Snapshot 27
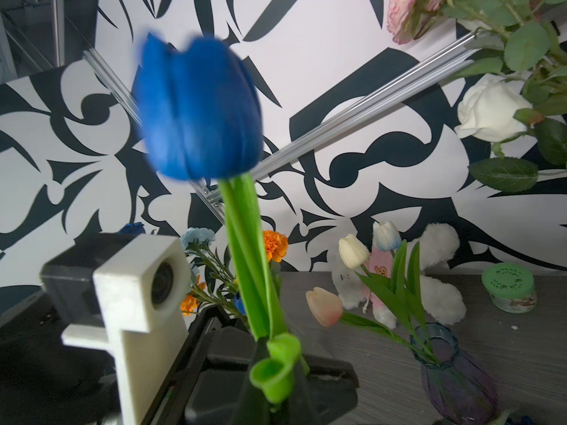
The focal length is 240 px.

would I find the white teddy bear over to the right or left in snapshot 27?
right
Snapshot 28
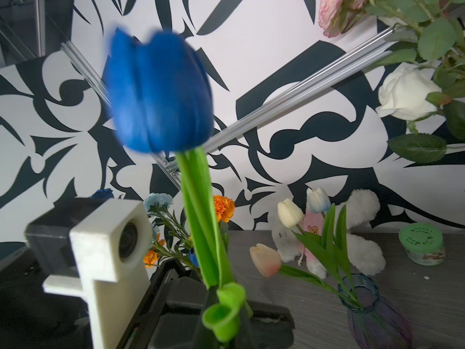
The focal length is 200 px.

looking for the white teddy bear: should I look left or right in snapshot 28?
right
